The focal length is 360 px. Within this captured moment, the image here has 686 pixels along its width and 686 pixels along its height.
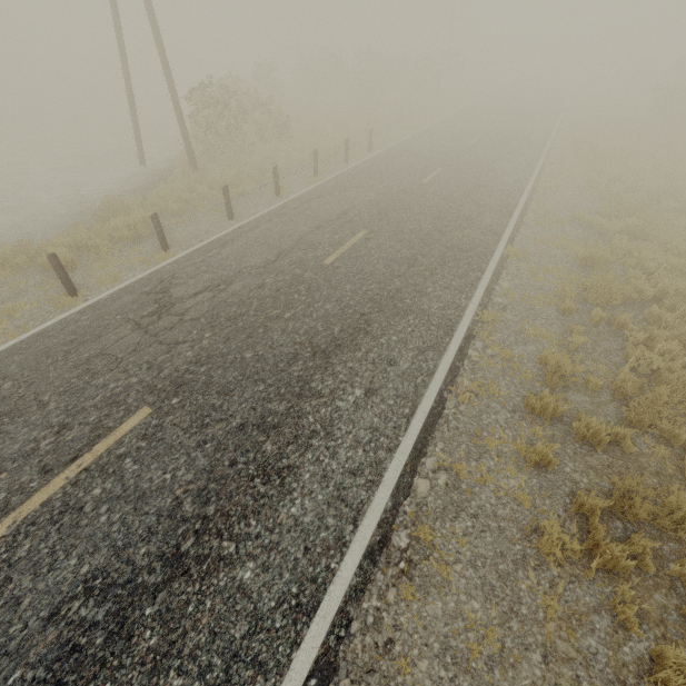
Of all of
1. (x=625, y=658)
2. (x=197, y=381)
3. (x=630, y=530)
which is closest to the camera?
(x=625, y=658)

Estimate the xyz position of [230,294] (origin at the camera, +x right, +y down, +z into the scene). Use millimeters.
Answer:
(-2441, -1061, 7792)

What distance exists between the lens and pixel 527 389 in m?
6.13

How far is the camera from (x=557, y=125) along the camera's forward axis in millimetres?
23660

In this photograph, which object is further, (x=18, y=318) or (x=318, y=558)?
(x=18, y=318)

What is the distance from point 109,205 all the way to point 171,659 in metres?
12.2

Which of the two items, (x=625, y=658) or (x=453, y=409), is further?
(x=453, y=409)

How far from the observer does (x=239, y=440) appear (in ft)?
16.4

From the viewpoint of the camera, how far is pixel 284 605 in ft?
11.9

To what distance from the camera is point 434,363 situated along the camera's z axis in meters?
6.37

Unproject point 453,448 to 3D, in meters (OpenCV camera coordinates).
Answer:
(1.64, 1.57, 5.24)

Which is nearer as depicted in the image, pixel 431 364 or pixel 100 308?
pixel 431 364

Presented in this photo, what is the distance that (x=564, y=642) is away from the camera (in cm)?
356

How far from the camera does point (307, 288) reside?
7970 millimetres

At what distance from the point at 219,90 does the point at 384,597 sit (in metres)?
18.9

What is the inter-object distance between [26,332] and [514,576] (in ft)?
29.7

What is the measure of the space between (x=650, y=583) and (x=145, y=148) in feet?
81.7

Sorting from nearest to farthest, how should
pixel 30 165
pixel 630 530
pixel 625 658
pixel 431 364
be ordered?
pixel 625 658 → pixel 630 530 → pixel 431 364 → pixel 30 165

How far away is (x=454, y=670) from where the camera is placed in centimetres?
340

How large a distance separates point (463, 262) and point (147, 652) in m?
9.06

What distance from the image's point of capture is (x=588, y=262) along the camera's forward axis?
31.2 ft

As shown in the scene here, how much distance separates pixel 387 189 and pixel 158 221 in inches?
309
